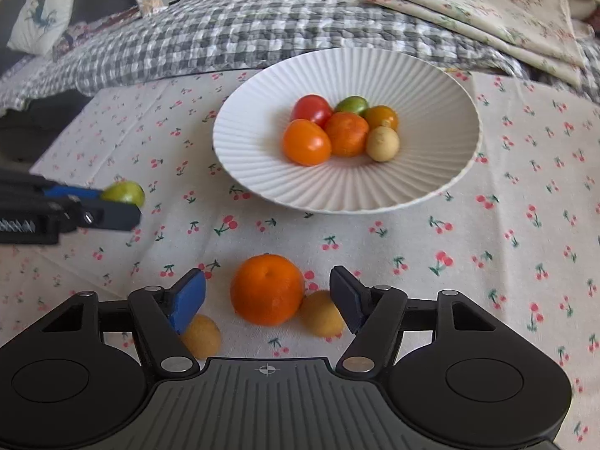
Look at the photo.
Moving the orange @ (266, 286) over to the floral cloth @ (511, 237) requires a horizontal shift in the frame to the right.
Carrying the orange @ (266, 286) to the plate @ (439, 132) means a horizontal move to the right in the frame.
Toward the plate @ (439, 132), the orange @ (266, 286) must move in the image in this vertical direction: up.
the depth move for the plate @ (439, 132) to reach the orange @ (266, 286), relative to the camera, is closer
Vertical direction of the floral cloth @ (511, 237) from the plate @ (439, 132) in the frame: down
